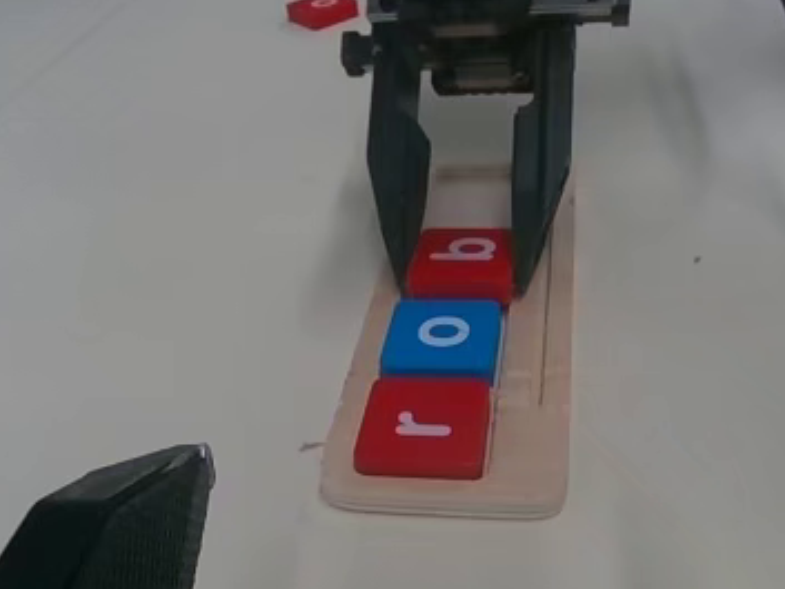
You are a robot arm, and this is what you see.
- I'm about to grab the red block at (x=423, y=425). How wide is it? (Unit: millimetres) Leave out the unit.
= 31
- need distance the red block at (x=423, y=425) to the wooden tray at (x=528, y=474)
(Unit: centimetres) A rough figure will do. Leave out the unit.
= 3
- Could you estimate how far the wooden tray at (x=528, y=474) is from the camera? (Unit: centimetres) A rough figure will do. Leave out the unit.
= 21
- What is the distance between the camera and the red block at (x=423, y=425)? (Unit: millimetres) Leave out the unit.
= 216
